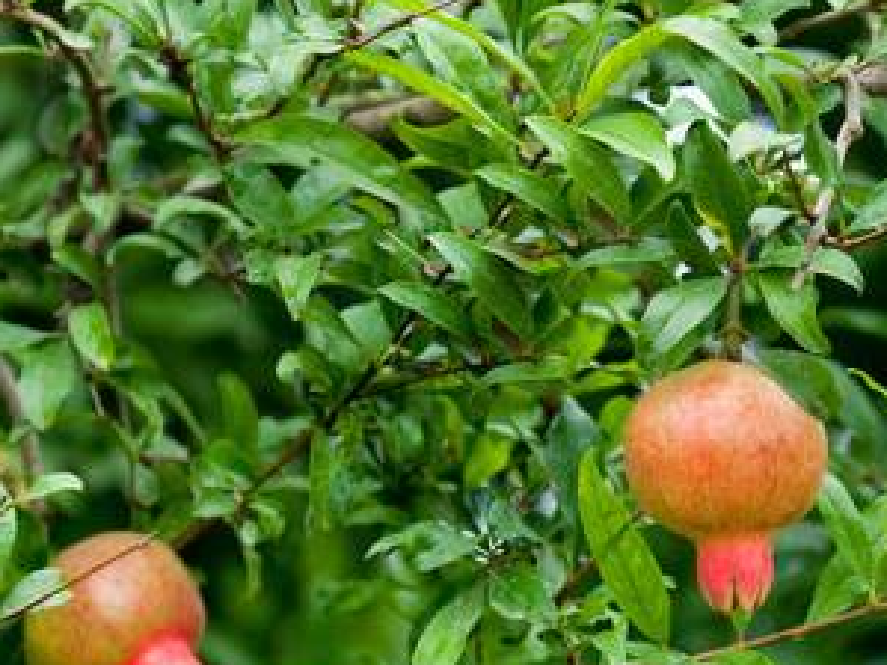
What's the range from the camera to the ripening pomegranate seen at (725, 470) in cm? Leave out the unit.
101.4
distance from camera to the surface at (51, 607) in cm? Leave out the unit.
113.3
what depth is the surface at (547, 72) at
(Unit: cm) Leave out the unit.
112.3
